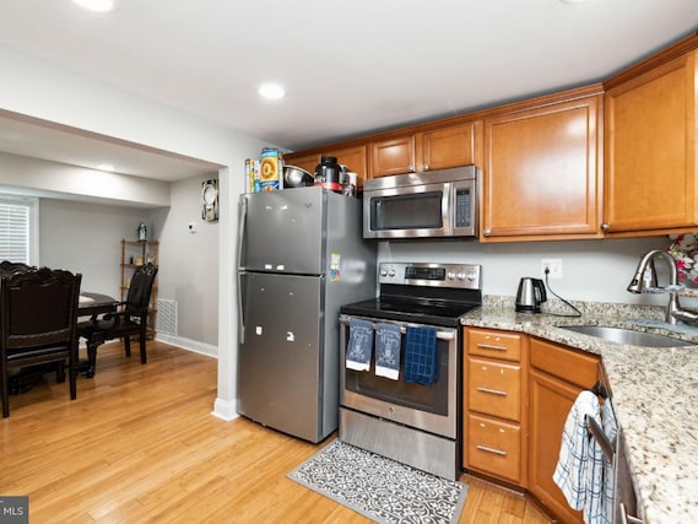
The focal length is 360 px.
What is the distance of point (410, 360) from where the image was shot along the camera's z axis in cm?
202

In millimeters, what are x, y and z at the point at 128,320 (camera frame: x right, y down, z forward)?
(-2459, 654, 3888)

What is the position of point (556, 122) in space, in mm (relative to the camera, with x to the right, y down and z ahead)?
(1129, -765, 2002)

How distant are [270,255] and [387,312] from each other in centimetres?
90

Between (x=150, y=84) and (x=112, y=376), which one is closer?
(x=150, y=84)

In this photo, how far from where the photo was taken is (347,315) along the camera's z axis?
2333 millimetres

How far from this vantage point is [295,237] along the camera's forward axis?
2.34 meters

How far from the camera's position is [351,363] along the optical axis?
88.3 inches

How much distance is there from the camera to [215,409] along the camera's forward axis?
2.78 m

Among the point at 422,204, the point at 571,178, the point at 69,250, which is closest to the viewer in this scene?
the point at 571,178

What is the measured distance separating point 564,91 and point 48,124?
2.73 meters

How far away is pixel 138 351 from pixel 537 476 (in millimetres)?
4558

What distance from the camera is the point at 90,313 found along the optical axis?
3.34 meters

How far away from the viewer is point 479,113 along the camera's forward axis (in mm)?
2189

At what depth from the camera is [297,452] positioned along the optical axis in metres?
2.27

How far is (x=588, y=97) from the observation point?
1923 mm

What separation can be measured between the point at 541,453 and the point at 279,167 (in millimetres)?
2309

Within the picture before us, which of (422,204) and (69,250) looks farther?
(69,250)

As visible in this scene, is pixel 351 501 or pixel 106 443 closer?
pixel 351 501

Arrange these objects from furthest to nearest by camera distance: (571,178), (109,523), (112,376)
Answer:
(112,376) > (571,178) > (109,523)

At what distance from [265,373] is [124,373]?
2081 mm

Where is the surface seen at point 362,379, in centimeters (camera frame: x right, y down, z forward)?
(8, 75, 230)

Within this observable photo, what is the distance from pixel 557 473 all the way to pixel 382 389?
1.17m
